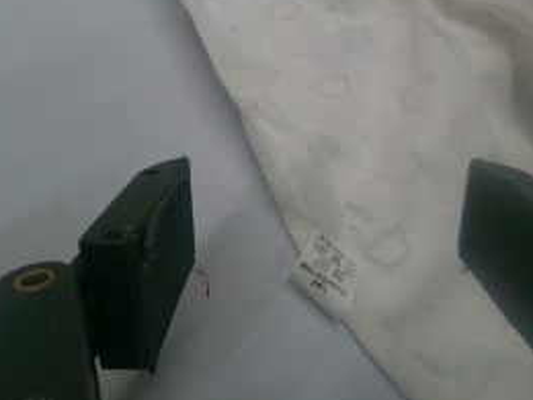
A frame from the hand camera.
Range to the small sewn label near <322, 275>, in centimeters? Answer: 13.4 cm
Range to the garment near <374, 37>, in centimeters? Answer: 19.9 cm
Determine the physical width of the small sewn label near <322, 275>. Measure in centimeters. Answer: 2.2 cm
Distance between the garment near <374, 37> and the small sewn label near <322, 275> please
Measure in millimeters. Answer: 117 mm
